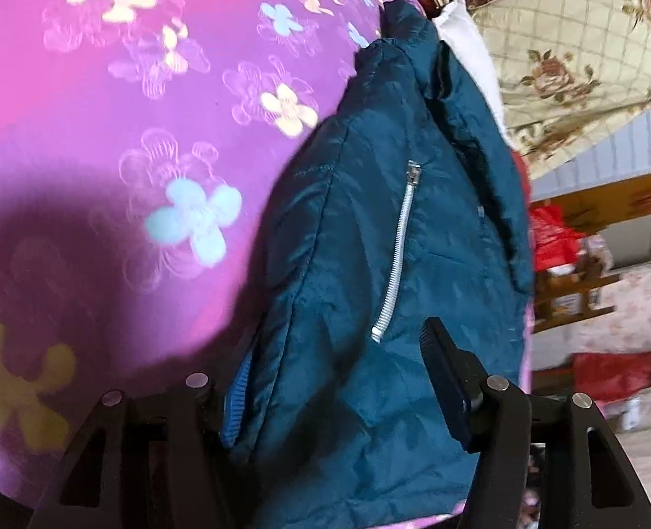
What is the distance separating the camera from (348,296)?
0.128 meters

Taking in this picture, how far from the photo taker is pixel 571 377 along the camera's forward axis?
139.6 centimetres

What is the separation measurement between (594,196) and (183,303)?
1858 millimetres

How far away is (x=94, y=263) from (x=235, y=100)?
10.2 centimetres

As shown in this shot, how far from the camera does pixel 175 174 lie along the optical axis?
108mm

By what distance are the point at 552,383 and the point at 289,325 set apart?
7.268 ft

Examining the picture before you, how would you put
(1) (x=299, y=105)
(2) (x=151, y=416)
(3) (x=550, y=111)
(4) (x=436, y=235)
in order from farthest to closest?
(3) (x=550, y=111)
(4) (x=436, y=235)
(1) (x=299, y=105)
(2) (x=151, y=416)

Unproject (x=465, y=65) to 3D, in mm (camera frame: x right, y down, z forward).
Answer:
(334, -483, 574)

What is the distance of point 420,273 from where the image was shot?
0.188m

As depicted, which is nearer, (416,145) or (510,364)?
(416,145)

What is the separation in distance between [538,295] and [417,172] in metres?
1.433

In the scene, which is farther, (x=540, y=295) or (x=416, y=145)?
(x=540, y=295)

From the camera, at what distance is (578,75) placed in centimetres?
64.9

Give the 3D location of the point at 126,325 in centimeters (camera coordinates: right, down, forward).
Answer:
(-6.8, 2.1, 8.7)

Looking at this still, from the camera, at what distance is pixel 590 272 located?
1.115m

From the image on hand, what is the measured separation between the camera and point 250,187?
5.33 inches

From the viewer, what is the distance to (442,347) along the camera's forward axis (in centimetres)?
9.3
